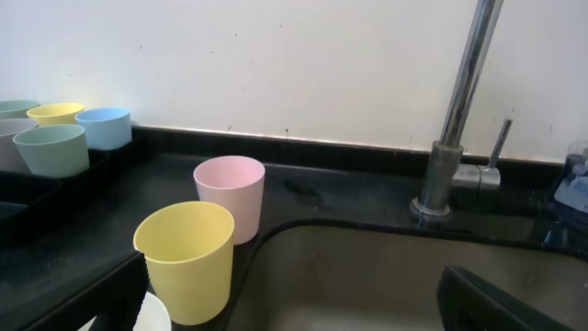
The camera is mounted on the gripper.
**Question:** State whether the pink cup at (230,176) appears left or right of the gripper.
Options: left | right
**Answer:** left

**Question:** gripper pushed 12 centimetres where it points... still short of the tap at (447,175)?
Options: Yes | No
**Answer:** Yes

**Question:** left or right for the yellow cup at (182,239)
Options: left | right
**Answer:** left

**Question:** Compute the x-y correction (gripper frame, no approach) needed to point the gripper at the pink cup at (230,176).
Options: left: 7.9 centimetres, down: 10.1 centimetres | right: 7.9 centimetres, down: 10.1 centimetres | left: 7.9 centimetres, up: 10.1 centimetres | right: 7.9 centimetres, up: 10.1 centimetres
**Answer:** left: 7.9 centimetres, down: 10.1 centimetres

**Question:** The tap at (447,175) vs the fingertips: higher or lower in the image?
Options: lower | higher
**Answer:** higher

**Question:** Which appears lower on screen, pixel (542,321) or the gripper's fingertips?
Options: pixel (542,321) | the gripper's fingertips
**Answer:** pixel (542,321)

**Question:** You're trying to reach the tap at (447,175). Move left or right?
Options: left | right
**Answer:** right

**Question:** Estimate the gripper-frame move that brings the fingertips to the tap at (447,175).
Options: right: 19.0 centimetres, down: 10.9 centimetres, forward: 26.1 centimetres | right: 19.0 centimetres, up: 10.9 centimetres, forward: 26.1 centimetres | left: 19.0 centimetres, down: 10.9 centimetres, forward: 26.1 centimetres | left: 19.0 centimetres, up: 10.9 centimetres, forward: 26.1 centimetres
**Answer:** right: 19.0 centimetres, down: 10.9 centimetres, forward: 26.1 centimetres

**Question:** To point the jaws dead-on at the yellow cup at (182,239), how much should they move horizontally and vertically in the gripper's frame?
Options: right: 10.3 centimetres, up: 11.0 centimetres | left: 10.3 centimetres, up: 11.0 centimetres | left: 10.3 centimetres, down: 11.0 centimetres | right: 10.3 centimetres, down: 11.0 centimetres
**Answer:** left: 10.3 centimetres, down: 11.0 centimetres

